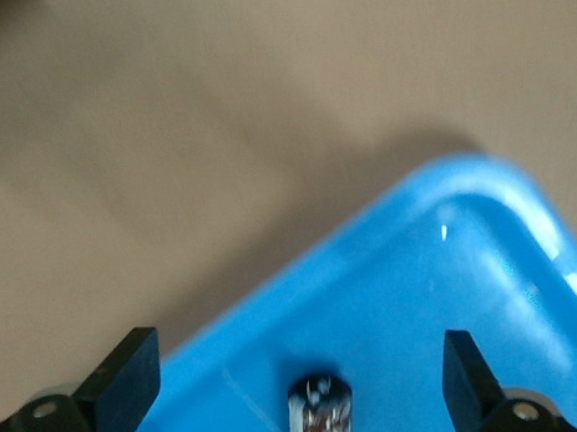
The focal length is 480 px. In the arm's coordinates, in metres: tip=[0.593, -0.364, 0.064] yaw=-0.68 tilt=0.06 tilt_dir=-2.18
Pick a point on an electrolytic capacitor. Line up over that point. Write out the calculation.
Electrolytic capacitor: pixel (320, 399)
Where the gripper would land: (306, 313)
Offset right in the image ≈ 0.004 m
Offset up in the image ≈ -0.052 m
Image right, in the arm's axes = (cos(yaw), sin(yaw)) = (cos(-0.68), sin(-0.68)) = (0.778, -0.629)
Image up, in the arm's axes = (-sin(yaw), cos(yaw)) = (0.629, 0.778)
Move = offset right · image right + offset up · image up = 0.004 · (0.778, -0.629) + (-0.052) · (0.629, 0.778) = (-0.030, -0.043) m
Goal = tip + move = (0.593, -0.364) + (-0.030, -0.043) = (0.563, -0.407) m
Length of the move = √((-0.030)² + (-0.043)²) = 0.052 m
Lined up before the move (within 0.02 m)? 0.052 ≥ 0.02, so no
